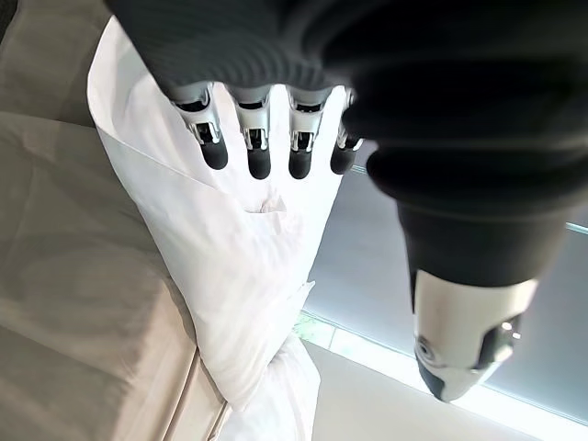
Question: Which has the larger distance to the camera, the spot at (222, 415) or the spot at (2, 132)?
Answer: the spot at (222, 415)

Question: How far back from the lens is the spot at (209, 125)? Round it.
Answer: about 0.13 meters

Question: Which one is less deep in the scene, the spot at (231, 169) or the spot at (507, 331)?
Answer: the spot at (507, 331)

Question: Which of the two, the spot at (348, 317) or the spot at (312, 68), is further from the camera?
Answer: the spot at (348, 317)

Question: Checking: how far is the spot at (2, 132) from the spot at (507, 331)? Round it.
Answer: about 0.45 meters

